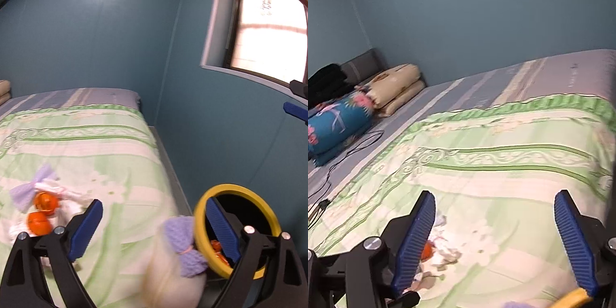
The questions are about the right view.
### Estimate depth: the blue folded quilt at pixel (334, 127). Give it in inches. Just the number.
64

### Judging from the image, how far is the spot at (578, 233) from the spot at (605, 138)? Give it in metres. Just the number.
0.67

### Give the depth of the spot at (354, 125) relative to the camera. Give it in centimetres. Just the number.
177

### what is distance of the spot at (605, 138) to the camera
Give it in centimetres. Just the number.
64

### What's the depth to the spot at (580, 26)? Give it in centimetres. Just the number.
134

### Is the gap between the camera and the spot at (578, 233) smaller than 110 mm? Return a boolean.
true

